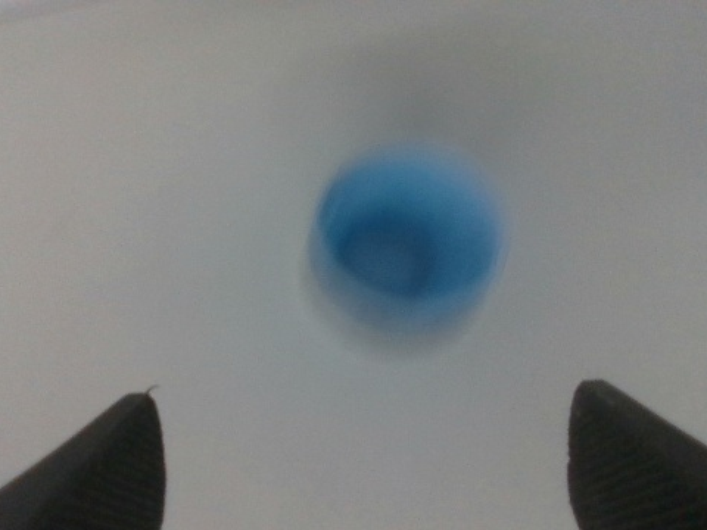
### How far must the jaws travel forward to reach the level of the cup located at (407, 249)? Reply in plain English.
Moving straight along its axis, the tool tip reaches the level of the cup located at (407, 249) after 20.6 centimeters.

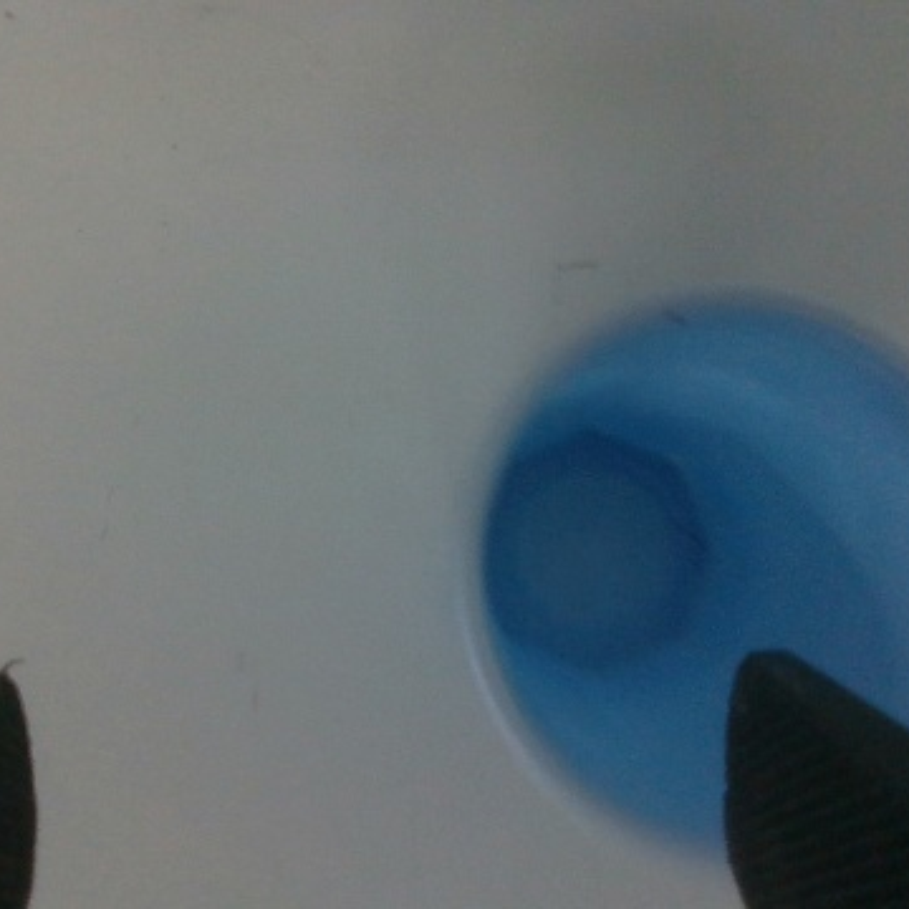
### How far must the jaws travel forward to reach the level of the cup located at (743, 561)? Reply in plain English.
Moving straight along its axis, the tool tip reaches the level of the cup located at (743, 561) after 10.1 centimeters.

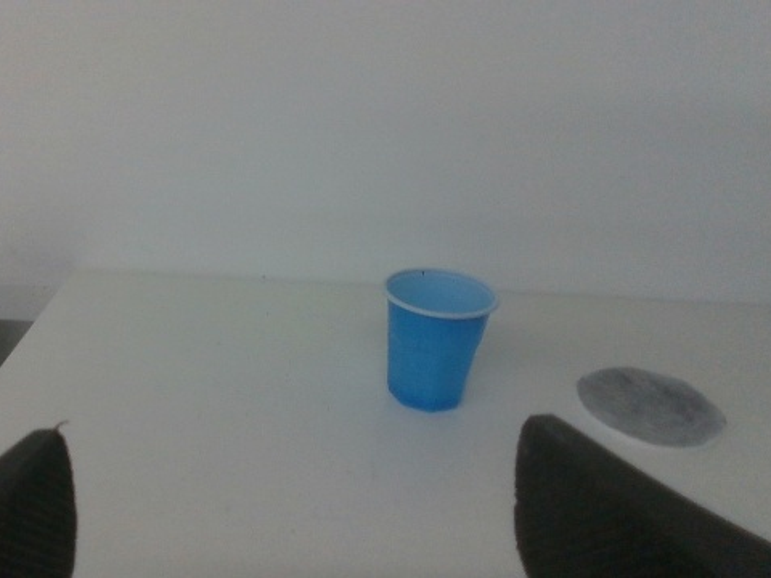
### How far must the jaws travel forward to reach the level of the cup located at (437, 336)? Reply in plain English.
Moving straight along its axis, the tool tip reaches the level of the cup located at (437, 336) after 29.8 centimeters.

